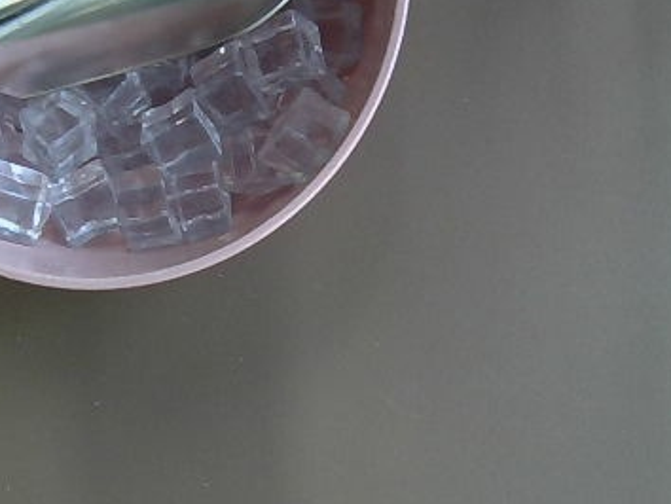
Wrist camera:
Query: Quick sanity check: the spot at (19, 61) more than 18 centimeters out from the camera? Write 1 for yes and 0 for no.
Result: 1
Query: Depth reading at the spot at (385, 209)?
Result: 36 centimeters
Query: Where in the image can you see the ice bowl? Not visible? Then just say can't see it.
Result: (10, 252)
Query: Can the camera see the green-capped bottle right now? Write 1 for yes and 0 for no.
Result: 0
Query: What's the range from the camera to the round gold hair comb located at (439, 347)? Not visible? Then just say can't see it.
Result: can't see it
